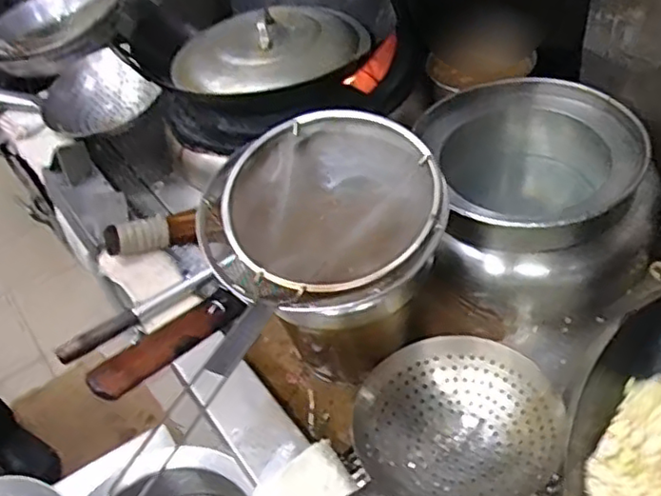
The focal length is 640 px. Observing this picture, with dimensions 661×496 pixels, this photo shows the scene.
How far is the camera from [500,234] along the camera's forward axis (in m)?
0.890

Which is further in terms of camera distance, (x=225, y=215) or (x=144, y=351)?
(x=225, y=215)

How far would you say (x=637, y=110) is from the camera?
0.920 meters

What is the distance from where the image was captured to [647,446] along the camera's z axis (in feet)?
1.926

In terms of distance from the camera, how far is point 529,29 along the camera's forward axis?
1.152m

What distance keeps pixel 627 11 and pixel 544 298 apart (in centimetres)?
39.8

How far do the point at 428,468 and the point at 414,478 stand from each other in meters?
0.025

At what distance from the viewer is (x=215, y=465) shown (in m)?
0.809

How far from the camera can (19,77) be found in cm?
145.6

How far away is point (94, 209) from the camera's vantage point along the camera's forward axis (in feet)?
3.510

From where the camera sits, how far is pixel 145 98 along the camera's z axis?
1258 millimetres

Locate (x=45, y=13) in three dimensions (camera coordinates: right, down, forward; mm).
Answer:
(-650, -528, 1509)

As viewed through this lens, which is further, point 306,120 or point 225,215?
point 306,120

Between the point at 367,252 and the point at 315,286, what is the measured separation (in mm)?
72

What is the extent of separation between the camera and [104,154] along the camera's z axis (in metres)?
1.244

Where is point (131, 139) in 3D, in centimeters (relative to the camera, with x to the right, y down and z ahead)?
(-38.1, -20.5, 124.6)

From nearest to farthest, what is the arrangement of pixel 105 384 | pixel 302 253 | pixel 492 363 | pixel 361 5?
pixel 105 384 → pixel 302 253 → pixel 492 363 → pixel 361 5

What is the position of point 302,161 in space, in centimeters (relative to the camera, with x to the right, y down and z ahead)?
(-3.3, -10.3, 78.6)

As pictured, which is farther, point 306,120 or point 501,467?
point 306,120

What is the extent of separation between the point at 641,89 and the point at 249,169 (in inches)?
22.12

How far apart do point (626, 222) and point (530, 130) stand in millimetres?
197

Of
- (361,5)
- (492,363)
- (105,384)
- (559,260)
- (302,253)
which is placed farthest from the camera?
(361,5)

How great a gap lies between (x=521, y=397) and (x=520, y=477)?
0.329 ft
